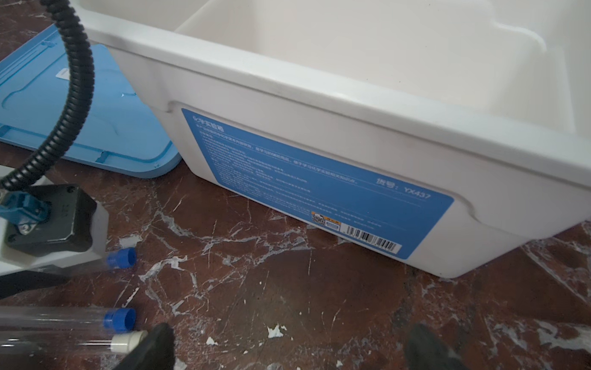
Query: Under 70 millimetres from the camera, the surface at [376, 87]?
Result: Nope.
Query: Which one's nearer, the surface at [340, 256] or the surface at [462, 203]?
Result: The surface at [462, 203].
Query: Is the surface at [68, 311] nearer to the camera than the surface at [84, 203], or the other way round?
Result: The surface at [84, 203].
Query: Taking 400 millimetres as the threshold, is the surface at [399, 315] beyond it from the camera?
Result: Nope.
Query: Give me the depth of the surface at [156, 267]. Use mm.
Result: ~259 millimetres.
